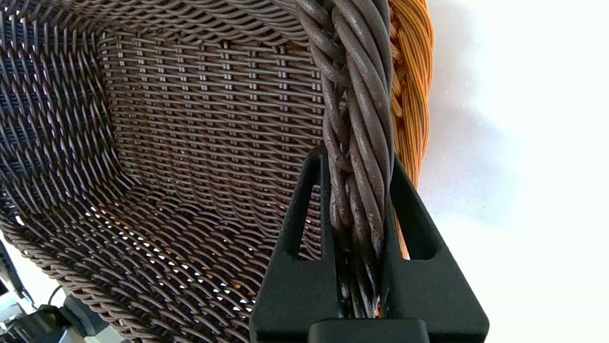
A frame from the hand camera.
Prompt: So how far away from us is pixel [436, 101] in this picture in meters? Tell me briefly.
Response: It's 0.208 m away.

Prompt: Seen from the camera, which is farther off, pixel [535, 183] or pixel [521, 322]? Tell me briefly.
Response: Pixel [521, 322] is further.

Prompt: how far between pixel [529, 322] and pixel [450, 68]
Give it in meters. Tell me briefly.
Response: Around 0.183 m.

